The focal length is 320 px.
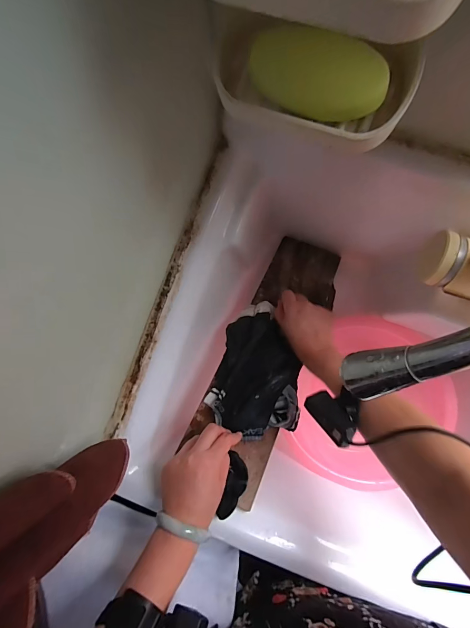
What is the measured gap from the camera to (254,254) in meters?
0.651

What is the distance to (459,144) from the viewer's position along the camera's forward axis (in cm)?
35.1

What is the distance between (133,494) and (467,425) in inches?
21.39

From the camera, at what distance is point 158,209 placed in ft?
1.328

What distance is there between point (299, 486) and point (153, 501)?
233 mm

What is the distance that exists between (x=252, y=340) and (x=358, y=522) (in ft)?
1.034

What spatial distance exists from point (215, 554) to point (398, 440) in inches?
12.79

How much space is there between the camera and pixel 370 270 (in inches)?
25.46

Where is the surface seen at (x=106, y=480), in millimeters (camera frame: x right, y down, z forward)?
(-131, 170, 331)

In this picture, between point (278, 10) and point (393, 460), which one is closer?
point (278, 10)

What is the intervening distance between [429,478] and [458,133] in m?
0.350

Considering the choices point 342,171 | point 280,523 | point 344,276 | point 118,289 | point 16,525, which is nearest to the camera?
point 16,525

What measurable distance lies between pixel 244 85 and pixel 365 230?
16.94 inches

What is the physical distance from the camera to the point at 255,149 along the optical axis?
45.3cm

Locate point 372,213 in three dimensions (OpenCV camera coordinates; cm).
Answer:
(24.5, -17.8, 57.6)

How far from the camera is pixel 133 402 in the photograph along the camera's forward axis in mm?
457

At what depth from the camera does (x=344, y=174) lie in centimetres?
55.3

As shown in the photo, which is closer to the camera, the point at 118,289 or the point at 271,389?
the point at 118,289

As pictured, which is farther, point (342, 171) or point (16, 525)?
point (342, 171)

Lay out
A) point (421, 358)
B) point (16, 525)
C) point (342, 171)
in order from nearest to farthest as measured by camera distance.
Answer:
1. point (421, 358)
2. point (16, 525)
3. point (342, 171)

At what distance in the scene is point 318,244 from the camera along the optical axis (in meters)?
0.687

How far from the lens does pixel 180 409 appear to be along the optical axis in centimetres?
55.3

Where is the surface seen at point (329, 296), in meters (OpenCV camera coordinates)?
(0.201, -0.036, 0.690)
